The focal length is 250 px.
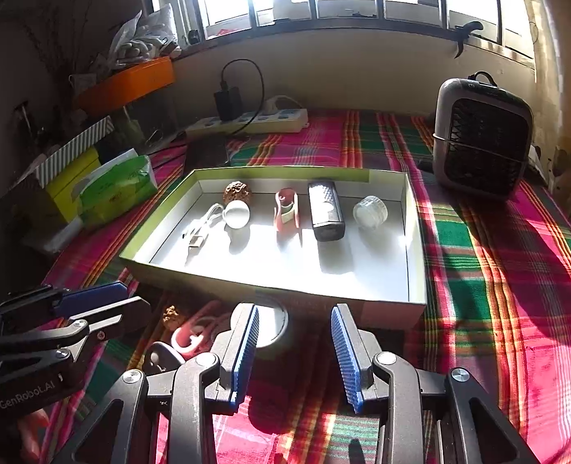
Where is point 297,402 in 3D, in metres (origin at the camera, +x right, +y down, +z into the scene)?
(0.007, 0.101, 0.125)

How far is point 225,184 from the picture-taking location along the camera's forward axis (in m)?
0.290

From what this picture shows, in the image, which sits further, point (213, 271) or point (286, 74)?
point (286, 74)

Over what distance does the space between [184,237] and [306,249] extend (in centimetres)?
12.4

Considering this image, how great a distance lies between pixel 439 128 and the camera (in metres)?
0.221

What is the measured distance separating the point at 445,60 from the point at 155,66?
632mm

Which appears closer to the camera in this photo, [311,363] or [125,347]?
[311,363]

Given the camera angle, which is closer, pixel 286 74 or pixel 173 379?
pixel 173 379

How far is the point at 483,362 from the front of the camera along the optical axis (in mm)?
114

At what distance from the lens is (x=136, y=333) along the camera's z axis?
0.571 ft

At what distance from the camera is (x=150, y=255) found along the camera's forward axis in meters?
0.229

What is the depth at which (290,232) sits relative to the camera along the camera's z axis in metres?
0.231

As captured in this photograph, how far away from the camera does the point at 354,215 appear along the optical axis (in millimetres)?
220

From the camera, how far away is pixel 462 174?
0.738 feet

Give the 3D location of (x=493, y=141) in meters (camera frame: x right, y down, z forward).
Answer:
(0.215, -0.100, 0.183)

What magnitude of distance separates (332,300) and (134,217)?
29.9 cm

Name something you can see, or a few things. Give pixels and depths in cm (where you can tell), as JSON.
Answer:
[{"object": "orange tray", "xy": [127, 82], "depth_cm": 38.6}, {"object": "small grey fan heater", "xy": [481, 141], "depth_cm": 19.2}, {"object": "pink ring", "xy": [197, 333]}, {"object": "green-and-white round container", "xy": [272, 325], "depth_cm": 13.4}]

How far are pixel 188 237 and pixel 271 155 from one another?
7.29 inches
